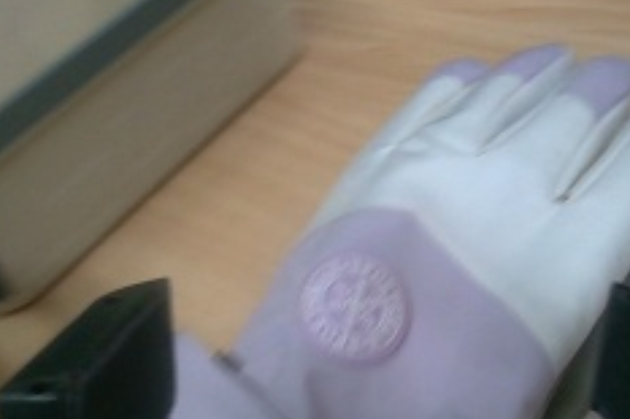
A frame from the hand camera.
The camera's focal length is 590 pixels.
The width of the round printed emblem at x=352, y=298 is 1 in.
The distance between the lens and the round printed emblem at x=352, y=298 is 6 in.
